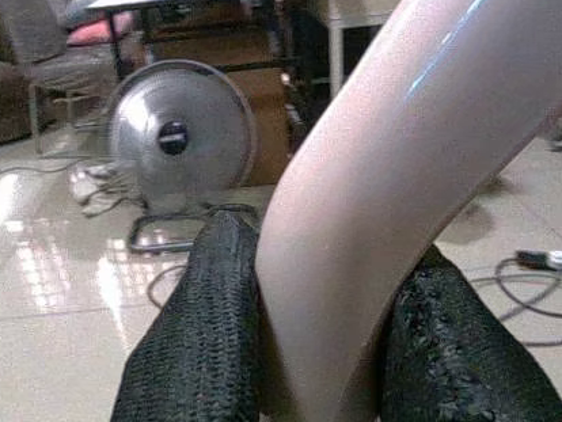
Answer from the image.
Question: how about the spot at pixel (369, 234), is it farther than 3 cm from the camera
Write 1 for yes and 0 for no.
Answer: 1

Question: How far away from the viewer does the spot at pixel (175, 364) sit?
Answer: 6.3 cm

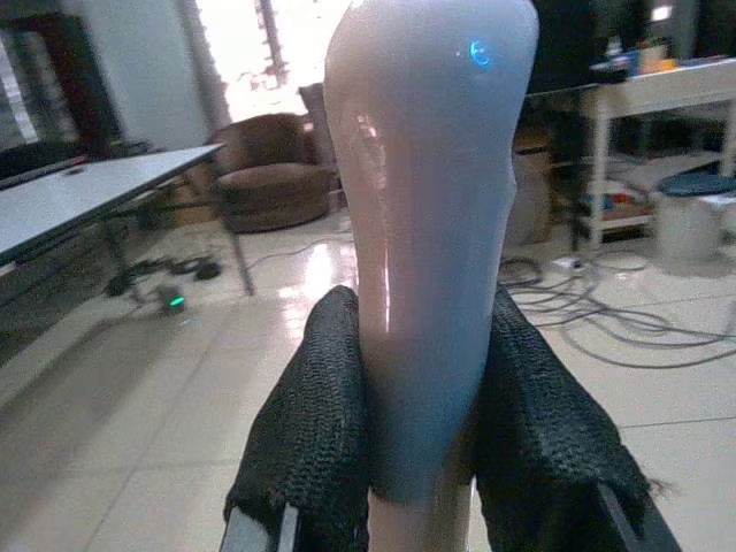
Question: how about the spot at pixel (439, 339), is it farther than 10 cm from the camera
Write 1 for yes and 0 for no.
Answer: 0

Question: How far away from the viewer does the spot at pixel (519, 64) sit?
Answer: 6.1 cm

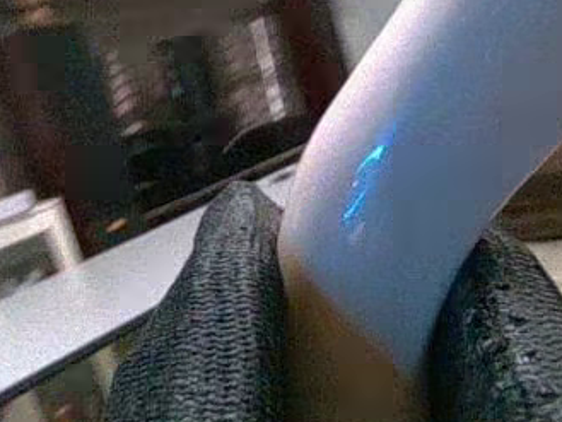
Question: how about the spot at pixel (559, 43), is it farther than 10 cm from the camera
Write 1 for yes and 0 for no.
Answer: 0

Question: How far away from the viewer does the spot at pixel (475, 125) sit?
Answer: 7.0 cm

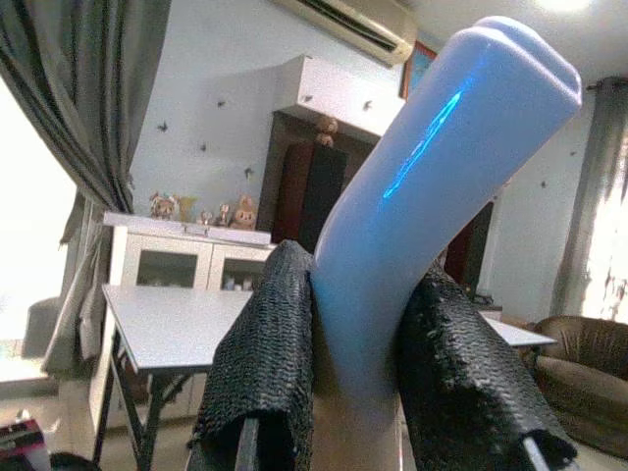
Question: how about the spot at pixel (373, 350), is it farther than 3 cm from the camera
Write 1 for yes and 0 for no.
Answer: 1

Question: How far away from the viewer does the spot at pixel (539, 48) sit?
Answer: 6.8 cm

